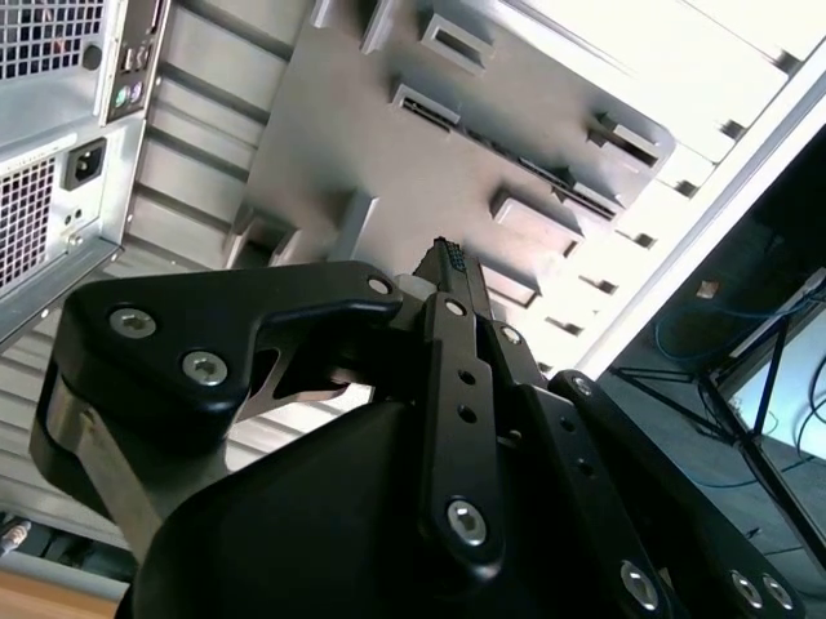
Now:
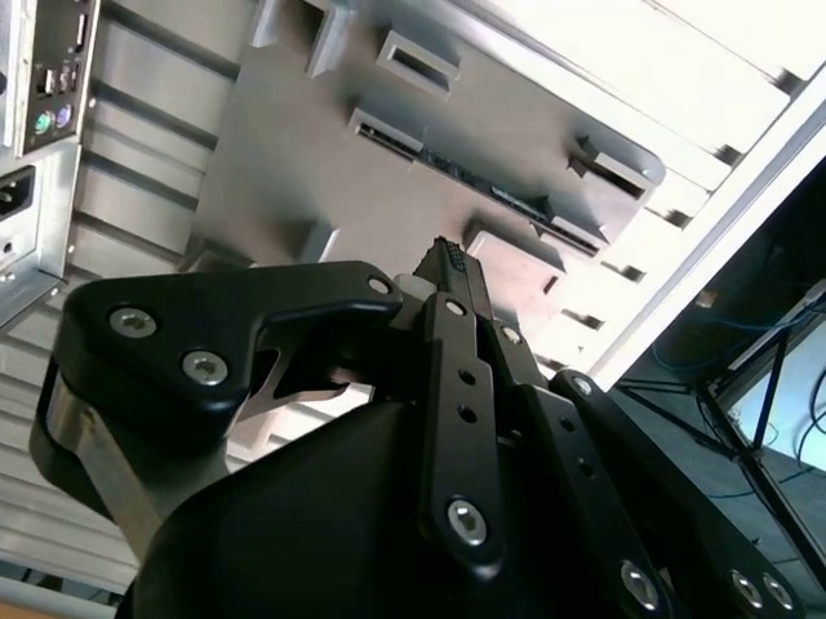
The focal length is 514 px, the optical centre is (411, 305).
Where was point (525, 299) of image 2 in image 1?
[546, 263]
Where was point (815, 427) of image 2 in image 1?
[814, 415]
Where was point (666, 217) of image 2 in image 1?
[675, 187]
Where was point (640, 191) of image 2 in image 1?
[654, 160]
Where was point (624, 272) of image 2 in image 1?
[636, 240]
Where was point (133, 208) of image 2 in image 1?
[189, 180]
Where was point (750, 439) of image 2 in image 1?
[750, 426]
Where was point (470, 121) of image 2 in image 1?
[500, 98]
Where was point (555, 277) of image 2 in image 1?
[575, 242]
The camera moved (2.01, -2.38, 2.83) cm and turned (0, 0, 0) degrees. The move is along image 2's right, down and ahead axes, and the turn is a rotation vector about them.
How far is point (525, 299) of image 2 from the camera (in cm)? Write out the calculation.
Match in image 1: (546, 263)
Lens distortion: small
Without the rotation = (546, 263) rotated by (0, 0, 0) degrees = (546, 263)
Shift in y = 263 - 299 = -36 px
Pixels from centre = 263 - 305 = -42 px
Depth = (focal length × move down - pixels from centre × move ahead) / shift = (514 × (-2.38) - (-42) × 2.83) / (-36) = (-1223.32 - (-118.86)) / (-36) = -1104.46 / (-36) = 30.7 cm
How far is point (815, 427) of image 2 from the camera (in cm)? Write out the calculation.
Match in image 1: (814, 415)
Lens distortion: small
Without the rotation = (814, 415) rotated by (0, 0, 0) degrees = (814, 415)
Shift in y = 415 - 427 = -12 px
Pixels from centre = 415 - 305 = 110 px
Depth = (focal length × move down - pixels from centre × move ahead) / shift = (514 × (-2.38) - 110 × 2.83) / (-12) = (-1223.32 - 311.3) / (-12) = -1534.62 / (-12) = 127.9 cm
